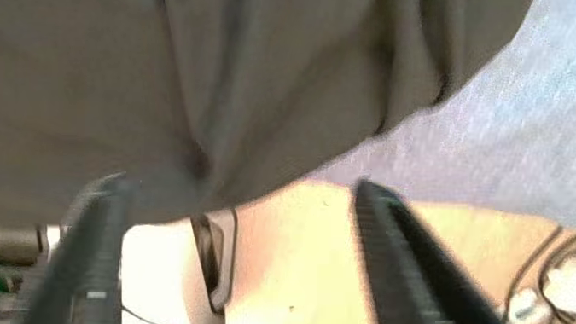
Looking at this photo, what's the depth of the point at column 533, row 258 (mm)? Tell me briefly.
Looks like 885 mm.

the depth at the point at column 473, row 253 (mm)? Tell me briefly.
The depth is 880 mm.

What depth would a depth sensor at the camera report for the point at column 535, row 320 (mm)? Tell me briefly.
935 mm from the camera.

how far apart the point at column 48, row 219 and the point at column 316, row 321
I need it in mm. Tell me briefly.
It's about 738 mm.

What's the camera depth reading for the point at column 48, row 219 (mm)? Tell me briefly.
The point at column 48, row 219 sits about 211 mm away.

